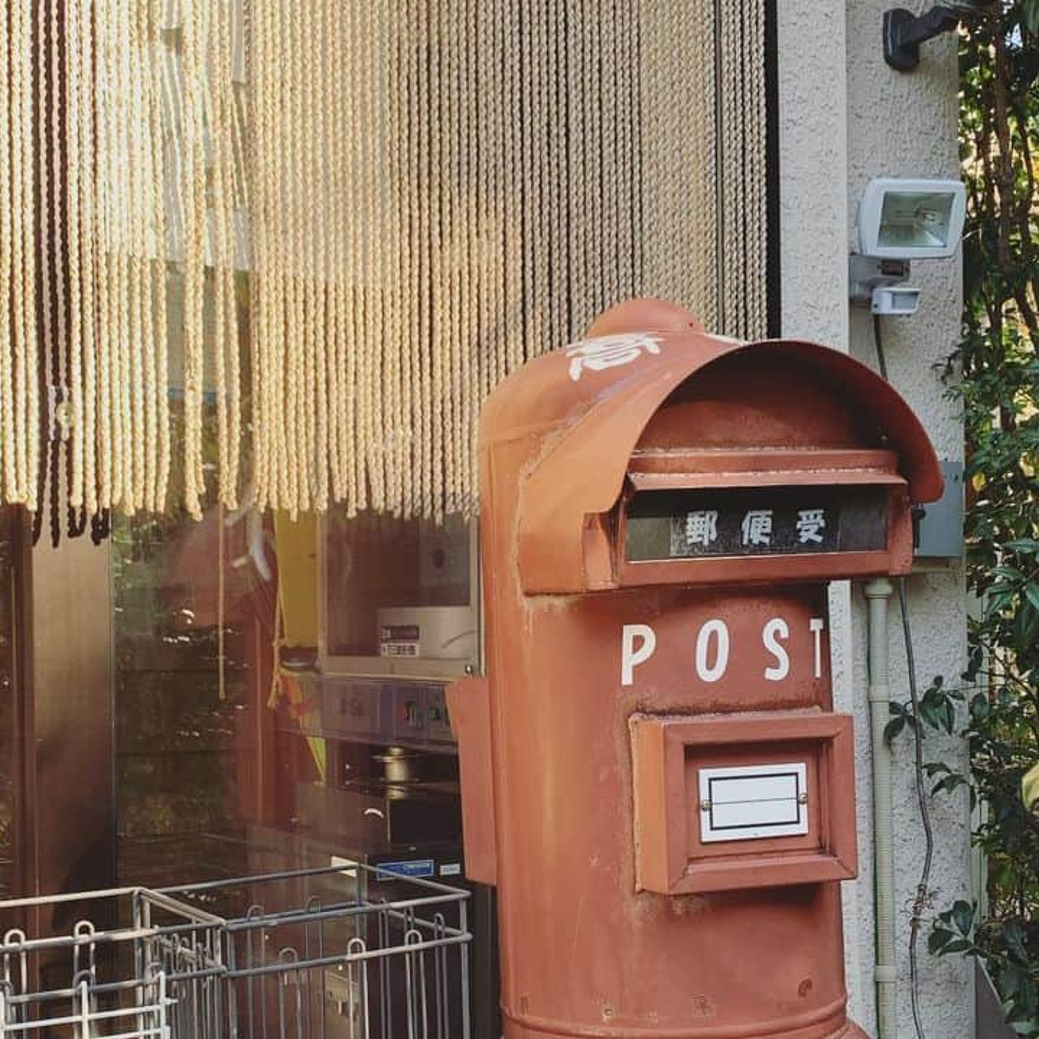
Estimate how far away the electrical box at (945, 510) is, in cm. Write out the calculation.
Opposite edges: (943, 461), (939, 564)
Real size ≈ 33.6 cm
Apparent size = √((943 - 939)² + (564 - 461)²) = 103 px
Focal length ≈ 1590 px
Depth = focal length × real size / apparent size = 1590 × 33.6 / 103 = 518.7 cm
